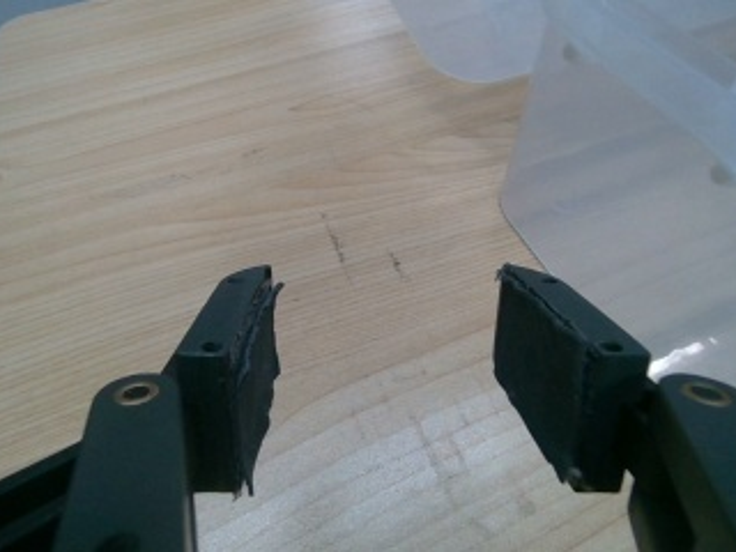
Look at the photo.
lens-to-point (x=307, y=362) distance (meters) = 0.188
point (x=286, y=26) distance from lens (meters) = 0.324
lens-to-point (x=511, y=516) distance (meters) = 0.159
